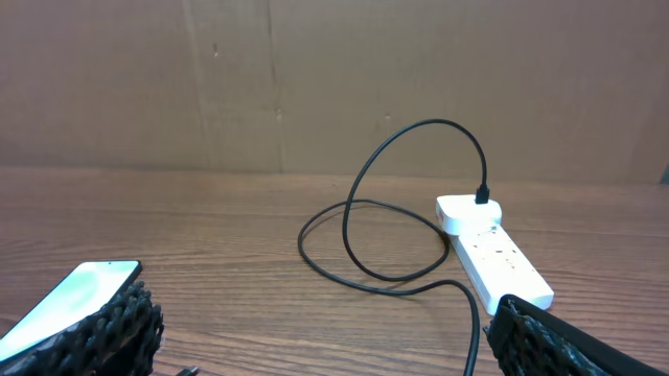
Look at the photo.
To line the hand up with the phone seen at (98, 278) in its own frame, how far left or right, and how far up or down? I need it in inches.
10.2 to the left, 6.9 down

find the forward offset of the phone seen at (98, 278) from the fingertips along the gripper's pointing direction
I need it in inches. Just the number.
8.7

